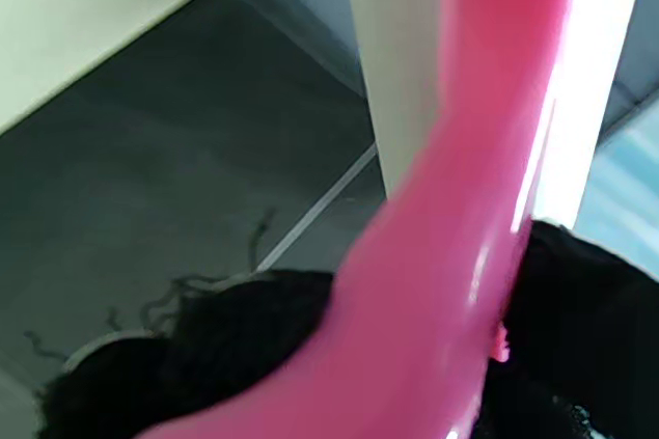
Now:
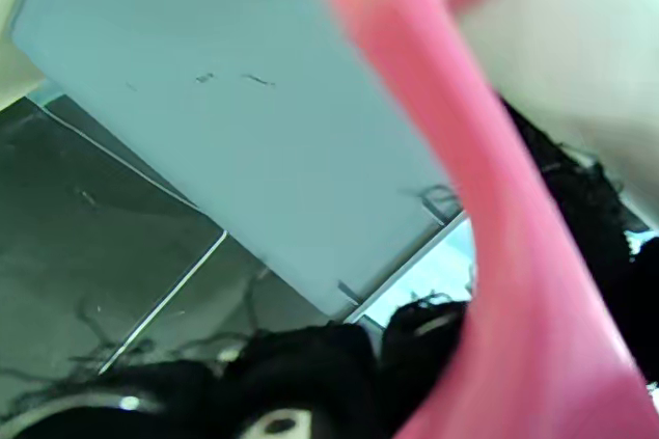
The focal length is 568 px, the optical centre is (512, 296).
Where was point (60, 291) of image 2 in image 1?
[253, 167]
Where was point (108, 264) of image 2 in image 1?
[293, 145]
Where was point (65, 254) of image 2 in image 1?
[258, 133]
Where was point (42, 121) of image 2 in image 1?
[241, 6]
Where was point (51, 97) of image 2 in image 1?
out of view
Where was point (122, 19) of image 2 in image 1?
out of view
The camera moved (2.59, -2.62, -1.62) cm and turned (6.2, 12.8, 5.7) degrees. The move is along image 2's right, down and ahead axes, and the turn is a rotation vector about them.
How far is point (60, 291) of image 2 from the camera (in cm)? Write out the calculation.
Same point in image 1: (253, 167)
Lens distortion: small
Corrected for the turn = (253, 167) rotated by (-6.2, -12.8, -5.7) degrees = (75, 253)
Disparity in y = 253 - 291 = -38 px
Pixels from centre = 253 - 296 = -43 px
Depth = (focal length * move down - pixels from centre * move ahead) / disparity = (568 * (-2.62) - (-43) * (-1.62)) / (-38) = (-1488.16 - 69.66) / (-38) = -1557.82 / (-38) = 41.0 cm
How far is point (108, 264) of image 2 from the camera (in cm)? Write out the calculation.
Same point in image 1: (293, 145)
Lens distortion: small
Corrected for the turn = (293, 145) rotated by (-6.2, -12.8, -5.7) degrees = (125, 226)
Disparity in y = 226 - 264 = -38 px
Pixels from centre = 226 - 296 = -70 px
Depth = (focal length * move down - pixels from centre * move ahead) / disparity = (568 * (-2.62) - (-70) * (-1.62)) / (-38) = (-1488.16 - 113.4) / (-38) = -1601.56 / (-38) = 42.1 cm
